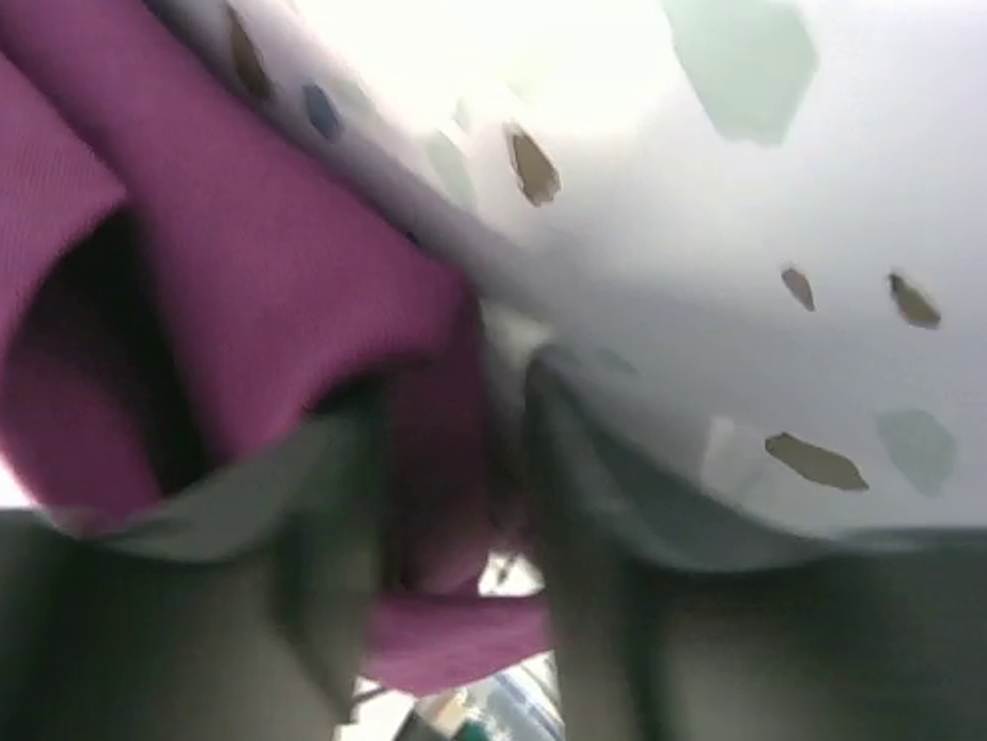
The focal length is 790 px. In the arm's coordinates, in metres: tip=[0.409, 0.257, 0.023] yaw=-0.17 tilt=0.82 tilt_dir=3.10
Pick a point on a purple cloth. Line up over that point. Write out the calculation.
Purple cloth: at (92, 182)
Going straight down, the gripper lands at: (454, 378)
Gap right in the picture ≈ -0.051 m
Gap up in the picture ≈ 0.039 m
Picture right, in the arm's axes = (cos(yaw), sin(yaw)) = (cos(-0.17), sin(-0.17)) = (0.986, -0.169)
Picture up, in the arm's axes = (-sin(yaw), cos(yaw)) = (0.169, 0.986)
Move = gap right * picture right + gap up * picture up = -0.051 * (0.986, -0.169) + 0.039 * (0.169, 0.986) = (-0.044, 0.047) m
New position = tip + move = (0.409, 0.257) + (-0.044, 0.047) = (0.365, 0.304) m
Length of the move = sqrt((-0.044)^2 + 0.047^2) = 0.064 m
Lined up already (within 0.02 m)? 0.064 >= 0.02, so no
